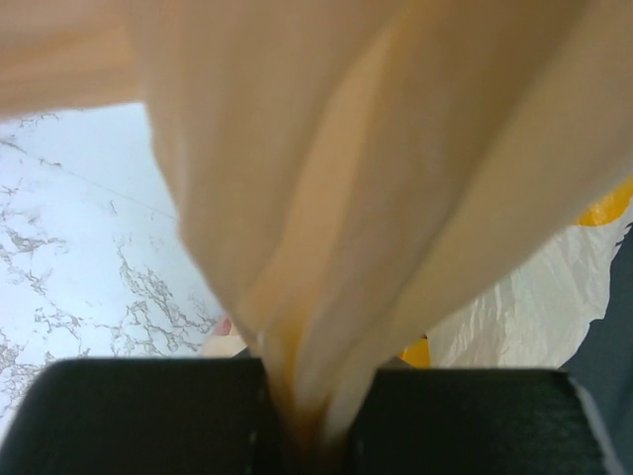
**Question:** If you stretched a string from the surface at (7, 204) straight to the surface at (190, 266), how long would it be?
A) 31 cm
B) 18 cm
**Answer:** B) 18 cm

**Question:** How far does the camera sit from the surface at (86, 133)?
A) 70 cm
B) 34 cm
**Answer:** B) 34 cm

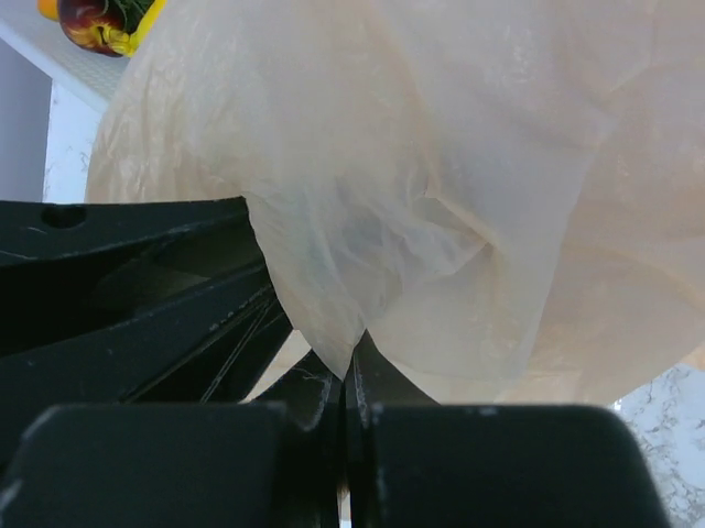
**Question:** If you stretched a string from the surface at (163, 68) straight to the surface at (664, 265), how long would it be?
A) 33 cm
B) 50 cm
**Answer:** A) 33 cm

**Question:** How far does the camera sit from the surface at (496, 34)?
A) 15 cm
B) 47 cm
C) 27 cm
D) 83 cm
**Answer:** C) 27 cm

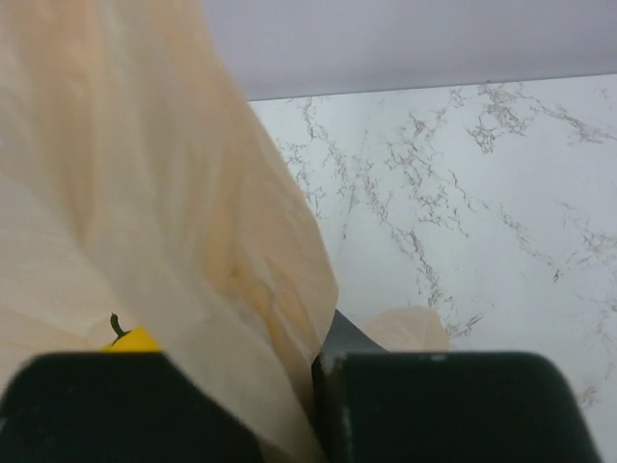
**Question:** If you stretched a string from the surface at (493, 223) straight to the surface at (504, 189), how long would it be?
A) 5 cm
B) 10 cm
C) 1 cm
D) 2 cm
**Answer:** A) 5 cm

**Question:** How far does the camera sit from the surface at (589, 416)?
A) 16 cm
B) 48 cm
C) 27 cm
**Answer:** C) 27 cm

